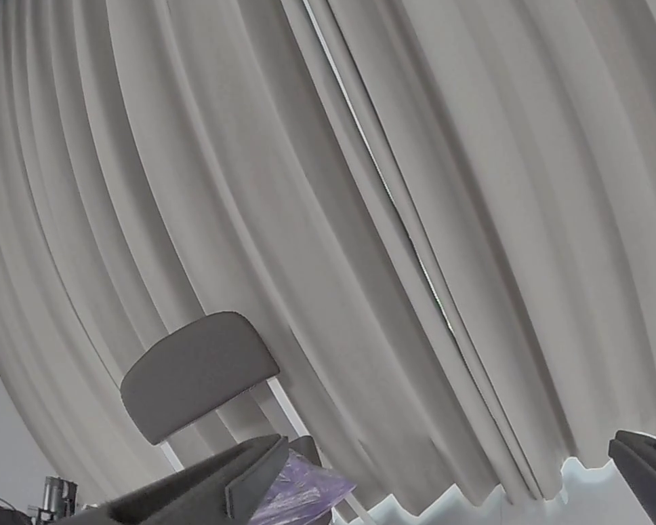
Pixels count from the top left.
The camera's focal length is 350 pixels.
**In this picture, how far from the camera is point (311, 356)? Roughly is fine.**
About 871mm.

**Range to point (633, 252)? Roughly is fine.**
About 508mm.

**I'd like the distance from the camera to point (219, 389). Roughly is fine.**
About 865mm.

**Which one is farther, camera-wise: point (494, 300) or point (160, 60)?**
Point (160, 60).

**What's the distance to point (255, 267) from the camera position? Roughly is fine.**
About 864mm.

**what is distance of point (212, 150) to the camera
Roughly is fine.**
About 842mm.

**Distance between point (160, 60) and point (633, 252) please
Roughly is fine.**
About 1297mm.

